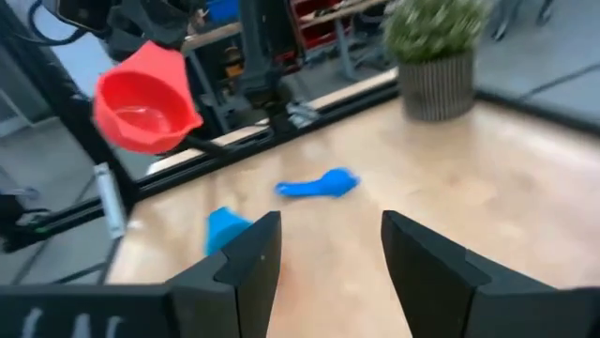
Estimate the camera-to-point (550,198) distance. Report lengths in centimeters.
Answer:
34.3 centimetres
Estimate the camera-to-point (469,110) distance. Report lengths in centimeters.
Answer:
55.2 centimetres
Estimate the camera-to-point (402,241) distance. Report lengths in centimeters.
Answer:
8.7 centimetres
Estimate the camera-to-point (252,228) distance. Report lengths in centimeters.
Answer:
8.9 centimetres
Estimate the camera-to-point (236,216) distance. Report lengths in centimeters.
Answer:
38.4 centimetres
